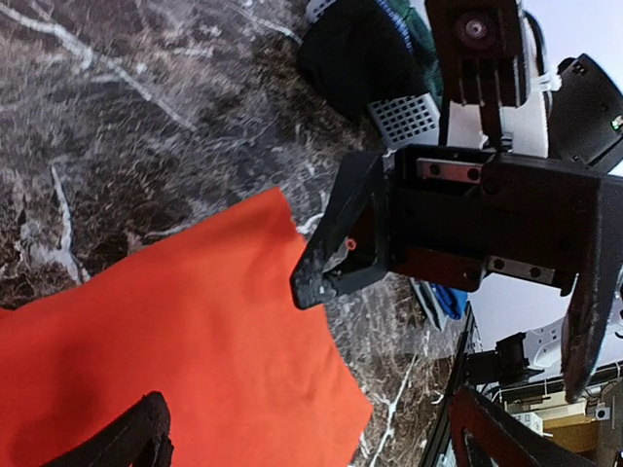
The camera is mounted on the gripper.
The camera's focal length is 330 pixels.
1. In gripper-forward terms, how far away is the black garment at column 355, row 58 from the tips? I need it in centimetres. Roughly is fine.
about 41 cm
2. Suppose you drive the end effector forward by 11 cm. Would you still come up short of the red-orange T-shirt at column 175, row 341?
no
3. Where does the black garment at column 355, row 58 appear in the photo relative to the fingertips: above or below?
above
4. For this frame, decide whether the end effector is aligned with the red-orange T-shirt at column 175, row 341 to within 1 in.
no
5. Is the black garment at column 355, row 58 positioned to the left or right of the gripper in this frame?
right
